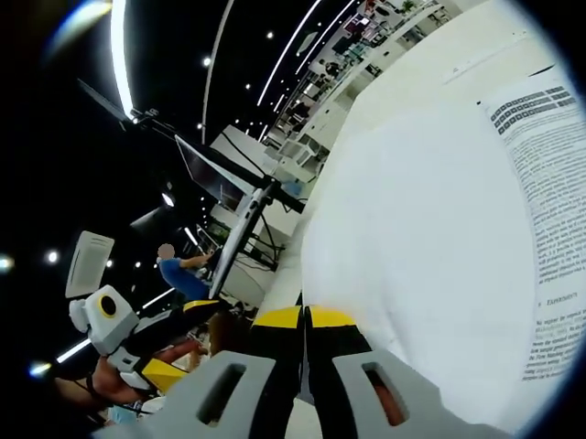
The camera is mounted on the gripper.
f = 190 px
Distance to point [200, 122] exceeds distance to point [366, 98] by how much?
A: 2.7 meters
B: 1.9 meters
A

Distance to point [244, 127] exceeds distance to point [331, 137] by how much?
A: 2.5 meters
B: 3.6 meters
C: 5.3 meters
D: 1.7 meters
A

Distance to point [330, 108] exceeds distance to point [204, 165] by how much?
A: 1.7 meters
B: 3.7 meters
A

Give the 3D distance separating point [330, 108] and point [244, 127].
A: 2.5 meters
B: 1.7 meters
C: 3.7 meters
C

